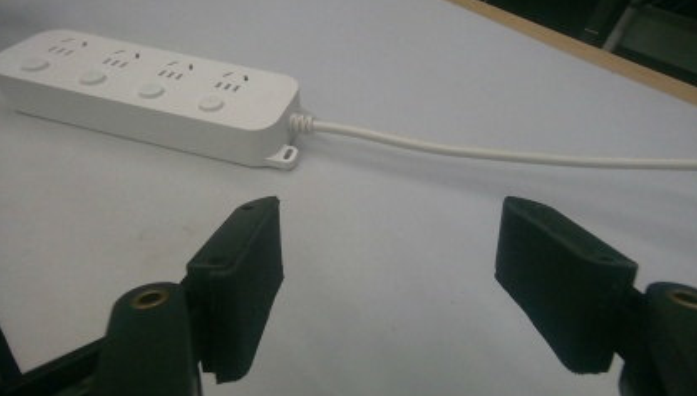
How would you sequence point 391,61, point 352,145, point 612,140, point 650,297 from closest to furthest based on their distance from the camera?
point 650,297 → point 352,145 → point 612,140 → point 391,61

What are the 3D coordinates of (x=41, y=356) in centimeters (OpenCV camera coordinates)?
(-13.1, 6.8, 15.5)

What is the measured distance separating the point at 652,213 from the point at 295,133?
249mm

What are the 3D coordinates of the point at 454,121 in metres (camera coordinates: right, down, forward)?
(0.086, -0.062, 0.294)

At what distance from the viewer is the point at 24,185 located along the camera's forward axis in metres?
0.215

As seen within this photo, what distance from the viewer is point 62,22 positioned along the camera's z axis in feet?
1.146

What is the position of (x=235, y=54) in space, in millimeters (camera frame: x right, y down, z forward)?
(-105, -132, 336)

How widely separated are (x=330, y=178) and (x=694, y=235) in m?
0.238

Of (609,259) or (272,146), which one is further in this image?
(272,146)

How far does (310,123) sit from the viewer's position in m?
0.244

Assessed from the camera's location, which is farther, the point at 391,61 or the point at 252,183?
the point at 391,61

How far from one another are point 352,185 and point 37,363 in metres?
0.177

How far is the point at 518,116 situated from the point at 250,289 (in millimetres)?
296

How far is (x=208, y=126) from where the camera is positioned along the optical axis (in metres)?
0.224

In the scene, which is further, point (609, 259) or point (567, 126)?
point (567, 126)

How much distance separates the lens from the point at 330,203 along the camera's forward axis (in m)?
0.226

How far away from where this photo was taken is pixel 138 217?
207mm

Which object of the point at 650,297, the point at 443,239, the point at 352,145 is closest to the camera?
the point at 650,297

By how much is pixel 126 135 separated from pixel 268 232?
0.695 feet

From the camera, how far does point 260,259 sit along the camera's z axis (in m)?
0.082

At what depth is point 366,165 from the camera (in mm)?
252

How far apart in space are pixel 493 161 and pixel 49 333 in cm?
27.5

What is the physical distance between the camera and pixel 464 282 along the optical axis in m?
0.197
